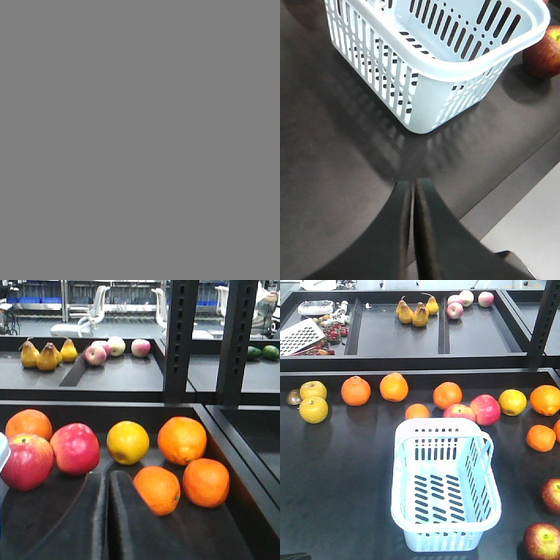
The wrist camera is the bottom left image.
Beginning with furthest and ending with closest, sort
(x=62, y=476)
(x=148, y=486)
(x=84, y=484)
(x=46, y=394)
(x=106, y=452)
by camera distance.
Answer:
(x=46, y=394)
(x=106, y=452)
(x=62, y=476)
(x=148, y=486)
(x=84, y=484)

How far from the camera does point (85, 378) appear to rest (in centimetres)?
120.3

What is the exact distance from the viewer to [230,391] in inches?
33.68

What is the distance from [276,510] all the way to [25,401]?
1.883 feet

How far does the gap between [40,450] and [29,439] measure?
29 millimetres

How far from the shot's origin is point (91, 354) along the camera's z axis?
133.2cm

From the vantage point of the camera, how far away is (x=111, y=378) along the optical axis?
1213 mm

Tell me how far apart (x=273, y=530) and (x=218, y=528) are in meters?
0.108

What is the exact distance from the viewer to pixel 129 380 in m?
1.203

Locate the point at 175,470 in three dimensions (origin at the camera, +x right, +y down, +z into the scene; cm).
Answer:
(6.9, 9.8, 69.8)

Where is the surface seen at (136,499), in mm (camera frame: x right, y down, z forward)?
(-1, 22, 98)

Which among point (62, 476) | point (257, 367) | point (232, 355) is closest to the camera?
point (62, 476)

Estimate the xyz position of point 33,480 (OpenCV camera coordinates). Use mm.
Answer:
(-176, 102, 584)

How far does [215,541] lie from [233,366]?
1.431 feet

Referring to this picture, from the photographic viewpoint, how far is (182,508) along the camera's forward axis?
59.2cm

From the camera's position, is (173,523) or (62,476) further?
(62,476)

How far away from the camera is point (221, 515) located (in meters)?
0.583

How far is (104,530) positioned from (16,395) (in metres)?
0.865

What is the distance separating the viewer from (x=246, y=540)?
1.736 feet

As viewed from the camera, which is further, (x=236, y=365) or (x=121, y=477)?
(x=236, y=365)

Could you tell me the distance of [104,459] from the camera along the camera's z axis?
2.381 ft

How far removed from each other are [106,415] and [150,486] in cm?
31.6

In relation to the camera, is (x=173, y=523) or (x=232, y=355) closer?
(x=173, y=523)
